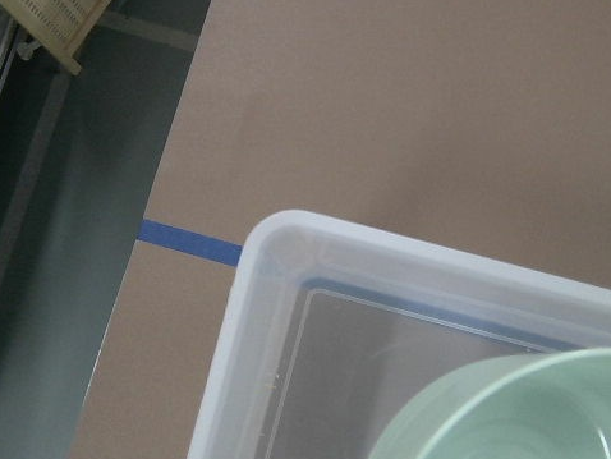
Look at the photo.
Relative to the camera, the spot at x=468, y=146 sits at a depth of 0.275 m.
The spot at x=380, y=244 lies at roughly 0.164 m from the camera.
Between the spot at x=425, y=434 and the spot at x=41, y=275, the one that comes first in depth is the spot at x=425, y=434.
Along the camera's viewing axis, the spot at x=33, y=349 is 1.112 m out.
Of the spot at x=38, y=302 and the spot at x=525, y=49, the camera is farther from the spot at x=38, y=302.
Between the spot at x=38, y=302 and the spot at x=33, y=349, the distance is 0.088 m.
